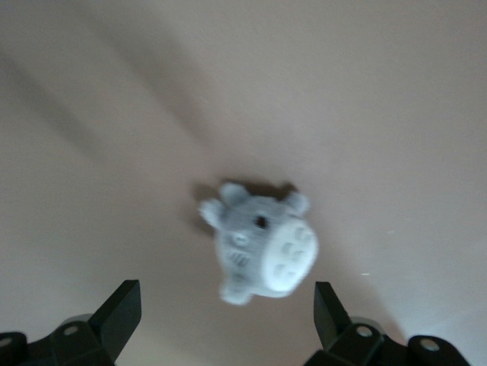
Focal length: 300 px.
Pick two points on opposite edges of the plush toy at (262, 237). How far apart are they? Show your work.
Real size ≈ 7.9 cm
Endpoints: (216, 248), (310, 227)
Apparent size = √((310 - 216)² + (248 - 227)²) = 96 px
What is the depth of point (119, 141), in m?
0.236
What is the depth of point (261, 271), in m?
0.219
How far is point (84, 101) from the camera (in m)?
0.216
